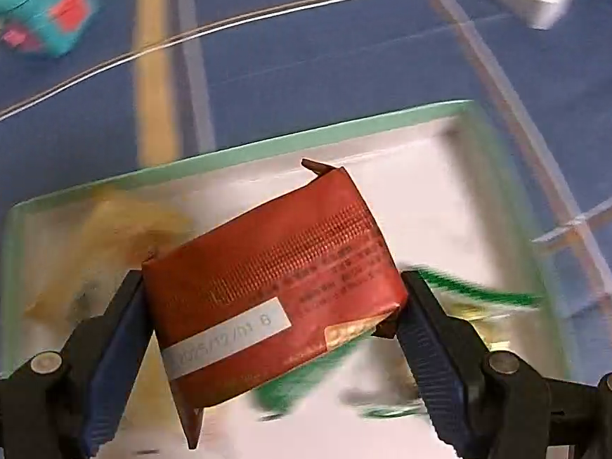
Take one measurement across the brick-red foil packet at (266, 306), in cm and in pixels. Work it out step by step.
True span ≈ 4.0 cm
Edges: (215, 228), (304, 364)
Span in the image = √((304 − 215)² + (364 − 228)²) = 163 px
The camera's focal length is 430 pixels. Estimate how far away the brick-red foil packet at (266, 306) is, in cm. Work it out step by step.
Depth = focal length × true span ÷ span in the image = 430 × 4.0 ÷ 163 = 10.6 cm
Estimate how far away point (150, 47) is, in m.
0.332
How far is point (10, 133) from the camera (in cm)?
32.4
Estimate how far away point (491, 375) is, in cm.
6.9
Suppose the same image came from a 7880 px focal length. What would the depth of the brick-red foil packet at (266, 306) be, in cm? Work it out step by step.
Depth = focal length × true span ÷ span in the image = 7880 × 4.0 ÷ 163 = 193.4 cm
